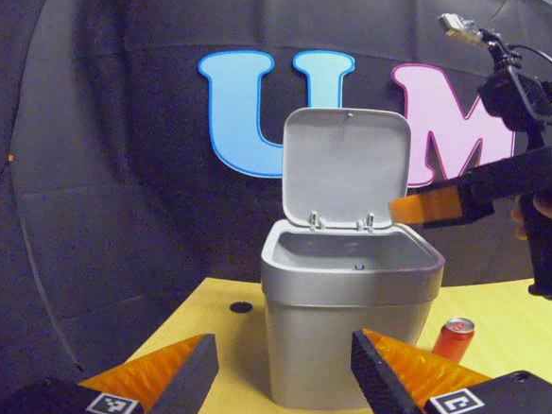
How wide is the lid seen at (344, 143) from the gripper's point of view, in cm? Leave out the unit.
19.9
